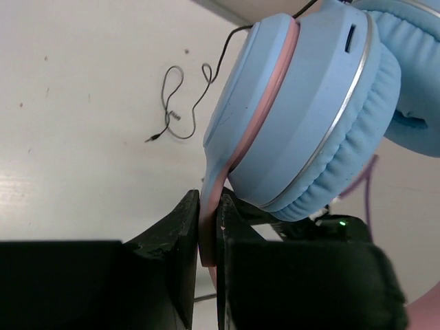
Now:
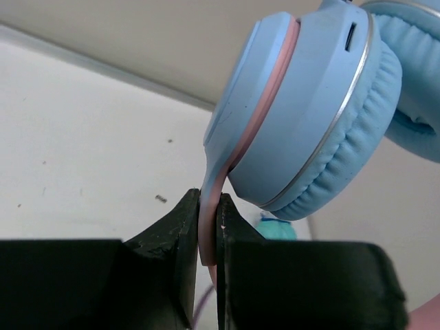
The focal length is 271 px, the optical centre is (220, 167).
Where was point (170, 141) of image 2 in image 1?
[186, 51]
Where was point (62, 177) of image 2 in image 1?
[68, 78]
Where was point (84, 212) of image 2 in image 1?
[93, 121]
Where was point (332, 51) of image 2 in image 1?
moved
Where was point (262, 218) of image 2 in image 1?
hidden
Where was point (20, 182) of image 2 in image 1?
[19, 78]
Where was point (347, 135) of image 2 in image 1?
moved
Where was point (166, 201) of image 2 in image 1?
[179, 118]
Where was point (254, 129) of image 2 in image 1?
moved
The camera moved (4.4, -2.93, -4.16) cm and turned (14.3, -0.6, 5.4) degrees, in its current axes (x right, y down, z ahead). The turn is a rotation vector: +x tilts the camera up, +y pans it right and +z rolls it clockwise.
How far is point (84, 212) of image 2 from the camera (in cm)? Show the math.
Match in image 1: (93, 121)
Lens distortion: small
With the camera's turn undone = (93, 121) rotated by (-14.3, 0.6, -5.4) degrees = (97, 201)
Parallax in x = 97 − 84 = 13 px
Pixels from centre = 97 − 220 = -123 px
Depth = (focal length × move right − pixels from centre × move ahead) / parallax = (271 × 4.4 − (-123) × (-4.16)) / 13 = (1192.4 − 511.68) / 13 = 680.72 / 13 = 52.4 cm
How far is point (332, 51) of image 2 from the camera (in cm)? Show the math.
Match in image 1: it moved, so can't triangulate
Depth by eye ≈ 8.4 cm
